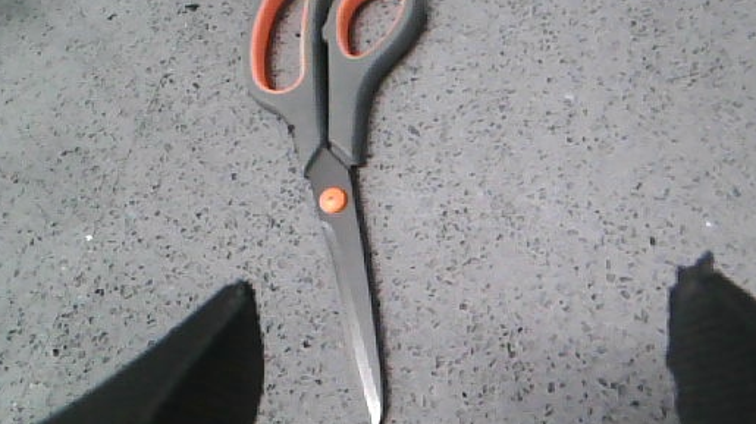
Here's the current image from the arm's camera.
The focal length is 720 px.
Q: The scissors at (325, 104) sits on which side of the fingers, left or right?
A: Left
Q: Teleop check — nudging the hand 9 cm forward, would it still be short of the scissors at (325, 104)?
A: Yes
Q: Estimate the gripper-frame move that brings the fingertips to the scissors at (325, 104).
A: Left by 5.6 cm, down by 2.0 cm, forward by 17.8 cm
